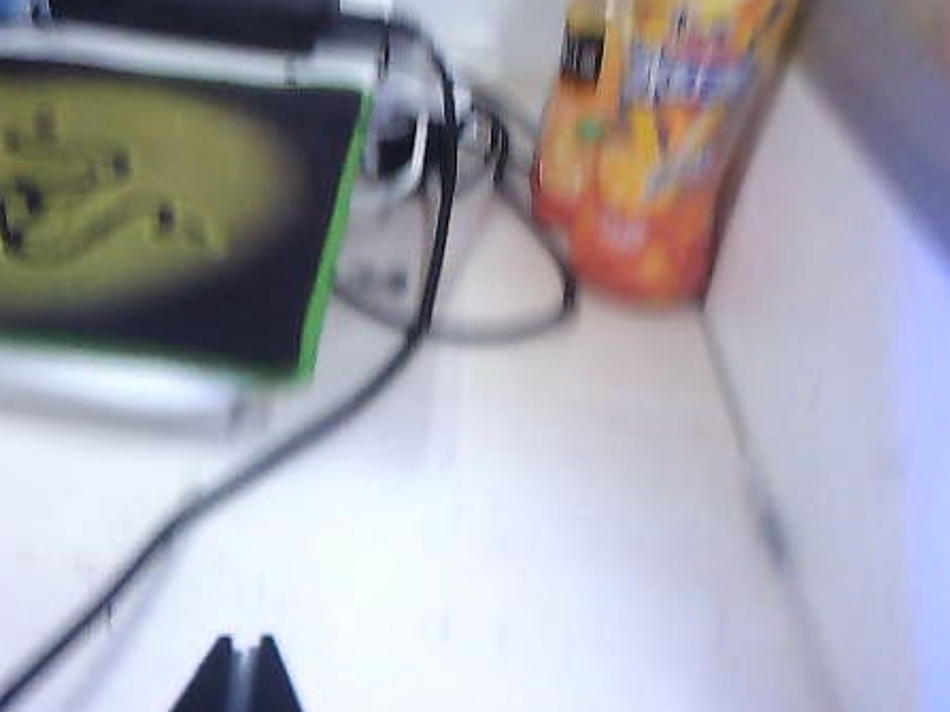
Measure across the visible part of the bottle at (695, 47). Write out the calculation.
True span ≈ 6.0 cm
Opposite edges: (628, 31), (772, 67)
Span in pixels = √((772 − 628)² + (67 − 31)²) = 148 px
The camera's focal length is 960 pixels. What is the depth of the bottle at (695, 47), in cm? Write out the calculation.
Distance from the camera = focal length × true span ÷ span in pixels = 960 × 6.0 ÷ 148 = 38.9 cm
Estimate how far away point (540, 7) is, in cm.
68.5
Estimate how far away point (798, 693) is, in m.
0.300
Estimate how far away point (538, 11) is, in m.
0.687
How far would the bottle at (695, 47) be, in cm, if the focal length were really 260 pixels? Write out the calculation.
Distance from the camera = focal length × true span ÷ span in pixels = 260 × 6.0 ÷ 148 = 10.5 cm
